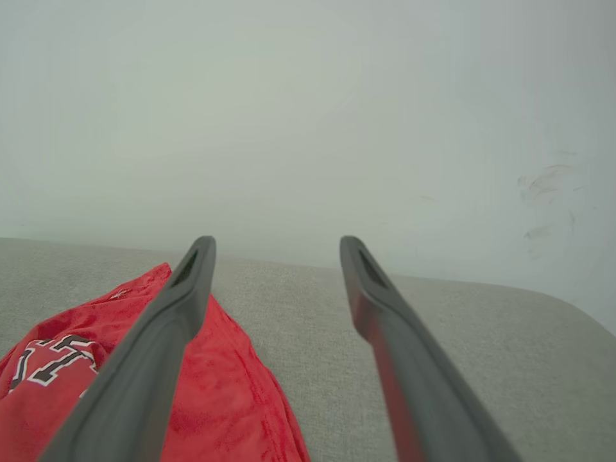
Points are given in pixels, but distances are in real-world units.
Distance, pixel column 326, row 134 to pixel column 104, row 308?
431 millimeters

Is pixel column 502, row 70 nearer to the point the photo was taken from than pixel column 188, row 316?
no

Can you estimate how far pixel column 310, row 396 is from pixel column 188, row 316?
217 millimeters

What is the distance between the camera and pixel column 326, row 134?
555 millimeters

Seen from the camera, which is farther off, pixel column 104, row 308 or pixel column 310, row 396?
pixel column 104, row 308

